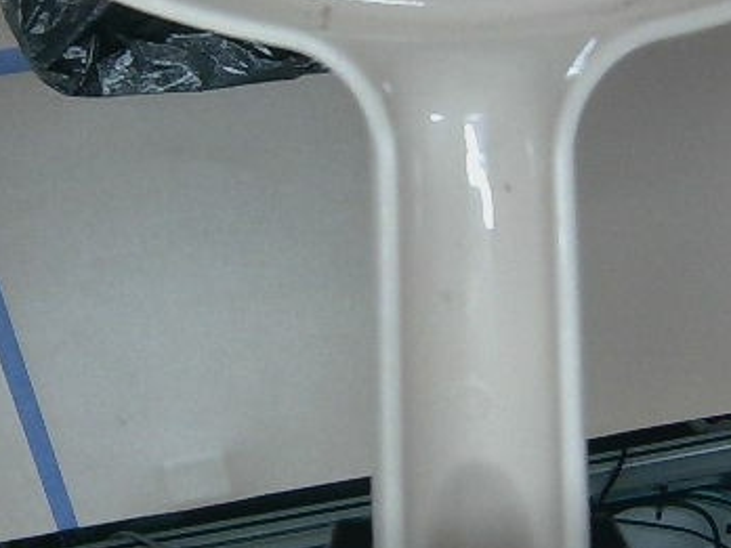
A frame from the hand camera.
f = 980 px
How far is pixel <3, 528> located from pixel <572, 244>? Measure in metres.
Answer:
0.415 metres
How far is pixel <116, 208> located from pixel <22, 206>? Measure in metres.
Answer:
0.038 metres
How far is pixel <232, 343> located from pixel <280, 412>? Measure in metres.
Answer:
0.044 metres
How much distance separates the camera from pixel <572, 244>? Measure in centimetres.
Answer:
14.3 centimetres
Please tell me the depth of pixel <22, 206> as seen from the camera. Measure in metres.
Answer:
0.413 metres
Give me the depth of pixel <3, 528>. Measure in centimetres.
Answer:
48.2 centimetres
